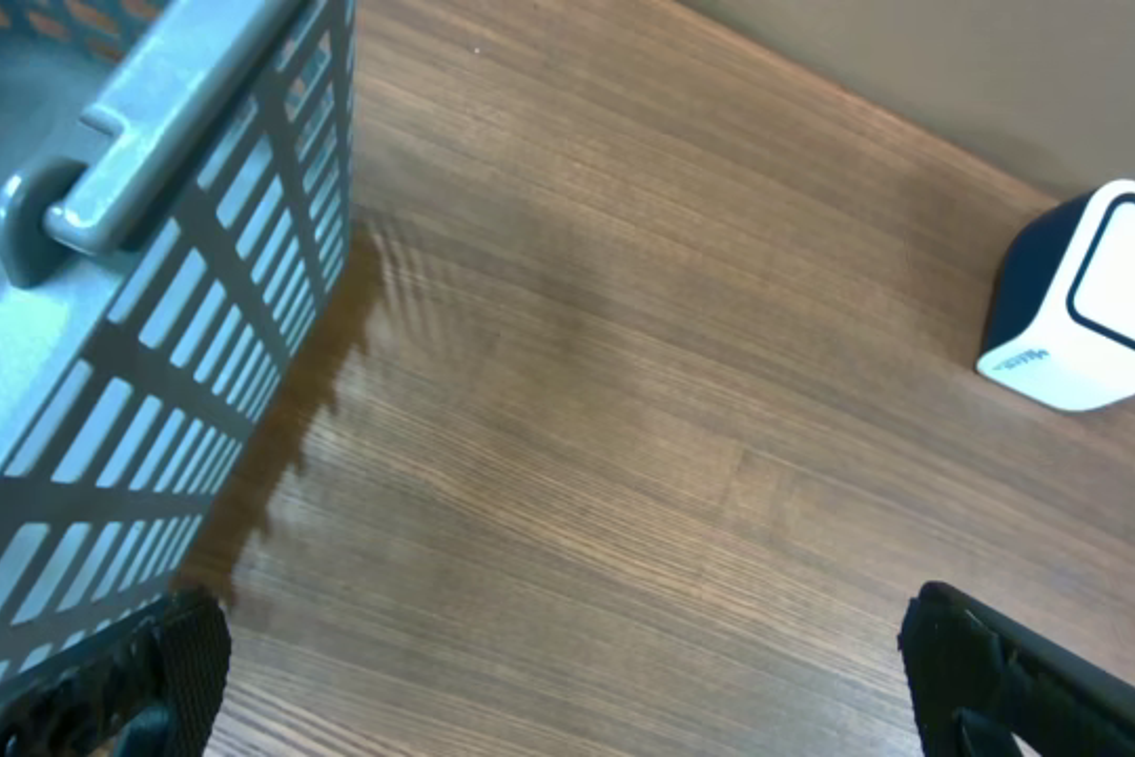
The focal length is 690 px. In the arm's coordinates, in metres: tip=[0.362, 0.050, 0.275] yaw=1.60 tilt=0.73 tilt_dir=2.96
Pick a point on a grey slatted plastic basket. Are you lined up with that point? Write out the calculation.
Grey slatted plastic basket: at (150, 118)
Where the gripper would land, going straight down: (469, 572)
Offset right in the picture ≈ -0.067 m
Offset up in the picture ≈ 0.077 m
Picture right, in the arm's axes = (cos(yaw), sin(yaw)) = (cos(1.60), sin(1.60)) = (-0.029, 1.000)
Picture up, in the arm's axes = (-sin(yaw), cos(yaw)) = (-1.000, -0.029)
Move = offset right · picture right + offset up · picture up = -0.067 · (-0.029, 1.000) + 0.077 · (-1.000, -0.029) = (-0.075, -0.069) m
Goal = tip + move = (0.362, 0.050) + (-0.075, -0.069) = (0.287, -0.019) m
Distance to move = √((-0.075)² + (-0.069)²) = 0.102 m
Lined up (within 0.02 m)? 0.102 ≥ 0.02, so no
